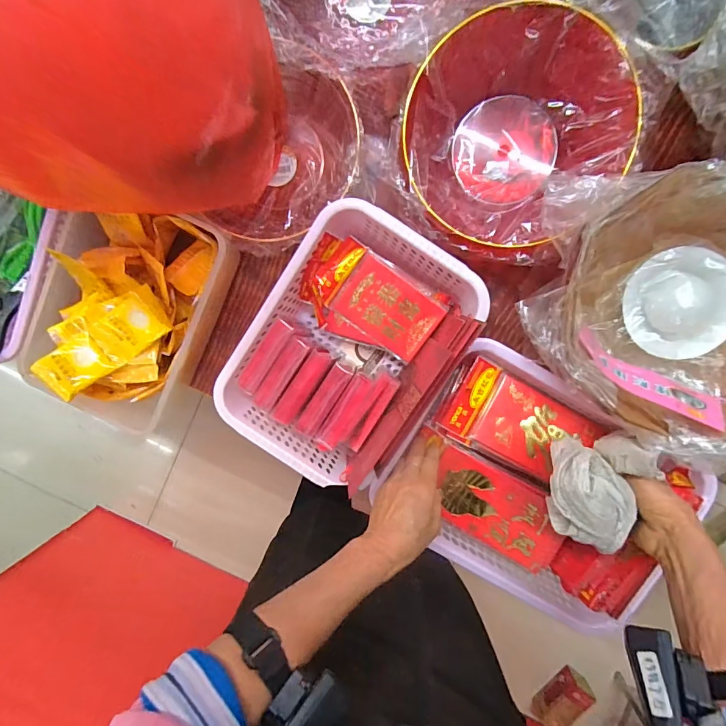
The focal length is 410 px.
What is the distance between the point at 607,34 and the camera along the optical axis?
0.399 meters

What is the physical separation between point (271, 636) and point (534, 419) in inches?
13.87

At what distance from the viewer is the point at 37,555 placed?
947 mm

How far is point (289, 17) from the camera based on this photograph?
425mm

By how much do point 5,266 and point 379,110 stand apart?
536 mm

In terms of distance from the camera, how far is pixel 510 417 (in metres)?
0.482

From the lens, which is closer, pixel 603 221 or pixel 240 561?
pixel 603 221

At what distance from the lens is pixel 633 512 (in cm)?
41.0

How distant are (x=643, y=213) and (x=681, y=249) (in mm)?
66

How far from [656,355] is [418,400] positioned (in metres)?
0.269

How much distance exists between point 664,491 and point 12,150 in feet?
1.964

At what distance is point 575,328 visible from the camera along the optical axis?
0.394 m

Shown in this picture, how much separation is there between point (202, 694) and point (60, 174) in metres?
0.384

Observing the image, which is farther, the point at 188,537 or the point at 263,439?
the point at 188,537

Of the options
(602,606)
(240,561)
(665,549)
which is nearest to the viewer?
(665,549)

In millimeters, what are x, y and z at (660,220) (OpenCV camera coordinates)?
(307, -147, 421)

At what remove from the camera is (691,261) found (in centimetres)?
42.2

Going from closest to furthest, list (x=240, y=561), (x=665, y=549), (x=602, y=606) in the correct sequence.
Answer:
1. (x=665, y=549)
2. (x=602, y=606)
3. (x=240, y=561)

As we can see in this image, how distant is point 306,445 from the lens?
52.6cm

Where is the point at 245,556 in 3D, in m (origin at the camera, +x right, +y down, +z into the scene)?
(-0.318, 0.524, 1.101)

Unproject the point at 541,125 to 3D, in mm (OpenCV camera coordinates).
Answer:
(209, -277, 477)

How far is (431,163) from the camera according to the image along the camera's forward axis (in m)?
0.461

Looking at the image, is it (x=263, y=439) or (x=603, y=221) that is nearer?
(x=603, y=221)
